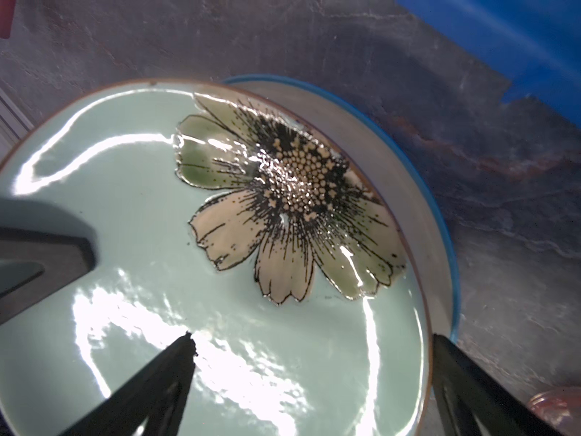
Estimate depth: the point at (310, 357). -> ~10.9 centimetres
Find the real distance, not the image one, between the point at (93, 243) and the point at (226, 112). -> ~9.1 centimetres
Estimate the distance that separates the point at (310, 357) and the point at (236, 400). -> ~4.7 centimetres
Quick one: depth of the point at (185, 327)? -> ~12.8 centimetres
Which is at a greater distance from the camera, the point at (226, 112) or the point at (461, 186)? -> The point at (461, 186)
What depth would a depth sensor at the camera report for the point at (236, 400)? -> ~12.6 centimetres
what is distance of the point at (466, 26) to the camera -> ~9.6 centimetres
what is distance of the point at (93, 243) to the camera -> ~12.5 centimetres
